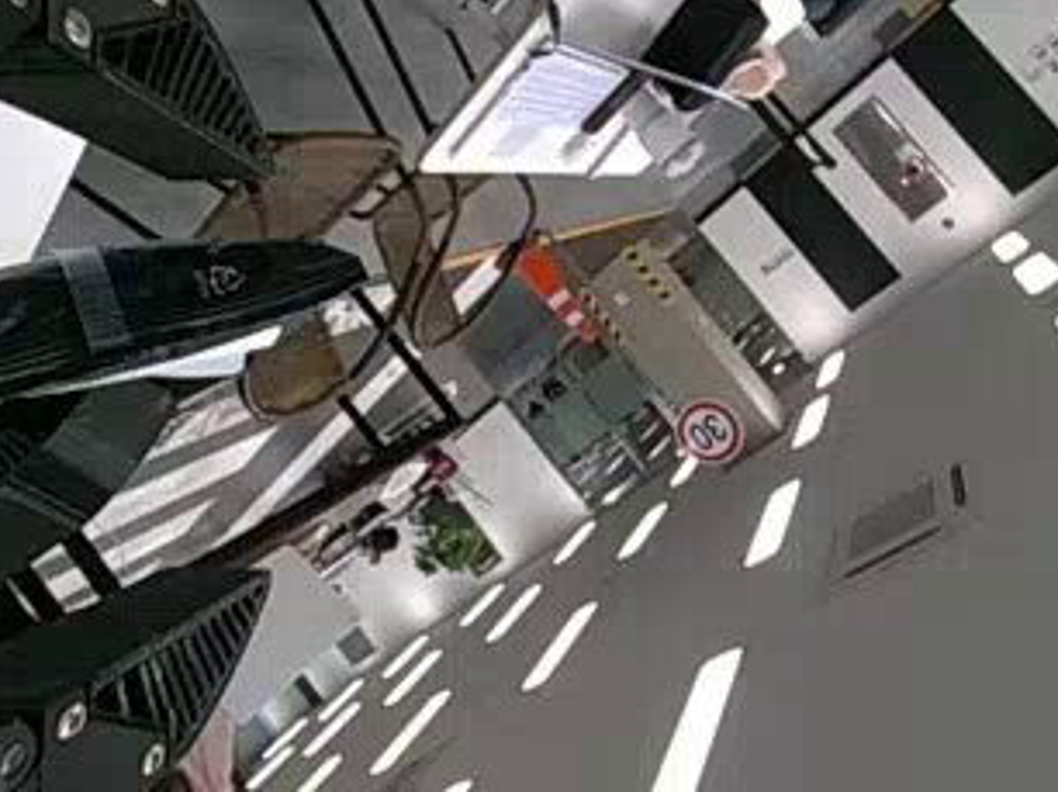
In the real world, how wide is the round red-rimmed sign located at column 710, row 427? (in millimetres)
That'd be about 432 mm.
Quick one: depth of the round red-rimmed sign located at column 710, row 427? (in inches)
Somewhere near 195.3 in.
